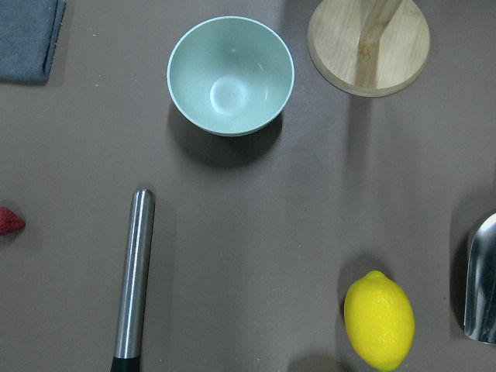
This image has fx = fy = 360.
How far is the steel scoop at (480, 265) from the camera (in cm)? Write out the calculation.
Real span: about 12.5 cm
Opposite edges: (480, 222), (480, 340)
Span in pixels = 340 - 222 = 118 px
Depth = focal length * real span / span in pixels = 360 * 12.5 / 118 = 38.1 cm
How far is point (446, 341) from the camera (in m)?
0.380
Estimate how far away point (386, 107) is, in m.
0.430
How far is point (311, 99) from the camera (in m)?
0.432
